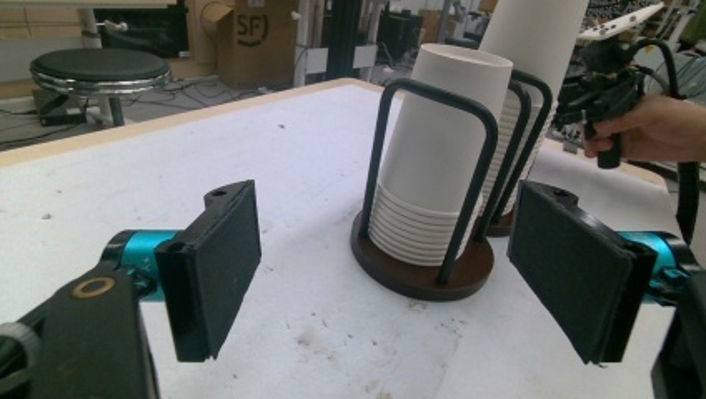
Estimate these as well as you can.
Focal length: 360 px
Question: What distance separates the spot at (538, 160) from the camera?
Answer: 48.7 centimetres.

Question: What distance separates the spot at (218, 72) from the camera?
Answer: 262.7 centimetres.

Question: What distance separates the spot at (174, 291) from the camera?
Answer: 6.8 centimetres.

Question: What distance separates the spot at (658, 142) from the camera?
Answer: 39.7 centimetres.

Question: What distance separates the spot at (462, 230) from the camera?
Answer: 21.1 centimetres.

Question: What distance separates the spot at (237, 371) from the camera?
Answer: 17.7 centimetres.

